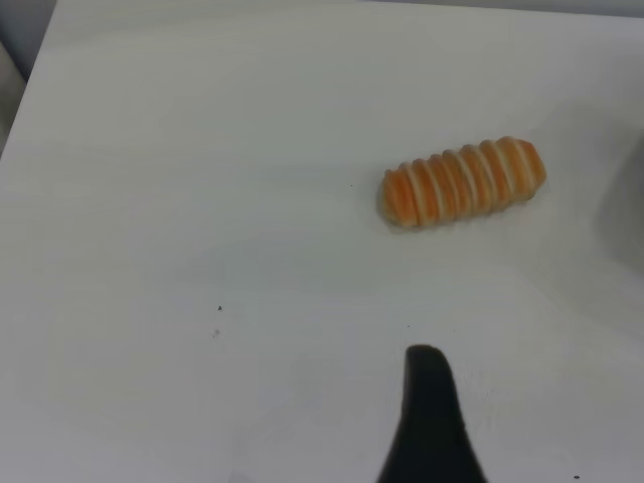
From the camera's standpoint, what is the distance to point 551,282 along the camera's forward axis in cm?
52.4

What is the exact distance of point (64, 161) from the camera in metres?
0.559

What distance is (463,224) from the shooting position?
1.791 feet

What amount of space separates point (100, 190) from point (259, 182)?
0.456ft

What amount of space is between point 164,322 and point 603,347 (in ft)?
1.154

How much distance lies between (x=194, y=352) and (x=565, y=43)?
19.20 inches

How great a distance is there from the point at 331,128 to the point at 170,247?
189mm

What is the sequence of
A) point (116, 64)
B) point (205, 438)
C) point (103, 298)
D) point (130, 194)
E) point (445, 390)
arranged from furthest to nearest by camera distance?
point (116, 64) → point (130, 194) → point (103, 298) → point (205, 438) → point (445, 390)

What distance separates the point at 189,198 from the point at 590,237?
354 millimetres

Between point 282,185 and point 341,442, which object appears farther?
point 282,185

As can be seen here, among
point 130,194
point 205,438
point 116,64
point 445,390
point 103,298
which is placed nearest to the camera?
point 445,390

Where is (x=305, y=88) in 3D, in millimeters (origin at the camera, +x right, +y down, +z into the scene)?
(-23, -159, 609)

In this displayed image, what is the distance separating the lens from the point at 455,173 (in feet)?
1.713

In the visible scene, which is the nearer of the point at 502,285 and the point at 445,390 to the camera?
the point at 445,390

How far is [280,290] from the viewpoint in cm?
51.1

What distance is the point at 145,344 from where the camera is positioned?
48.5 centimetres

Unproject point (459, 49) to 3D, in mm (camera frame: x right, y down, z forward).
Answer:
(134, -206, 639)

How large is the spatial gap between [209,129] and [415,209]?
0.212 meters

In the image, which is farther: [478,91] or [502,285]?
[478,91]

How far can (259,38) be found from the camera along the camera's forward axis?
636 millimetres

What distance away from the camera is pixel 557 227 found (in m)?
0.548

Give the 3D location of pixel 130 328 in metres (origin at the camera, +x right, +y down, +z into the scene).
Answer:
(-0.157, 0.063, 0.491)

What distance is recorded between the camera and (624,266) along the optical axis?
0.533 m
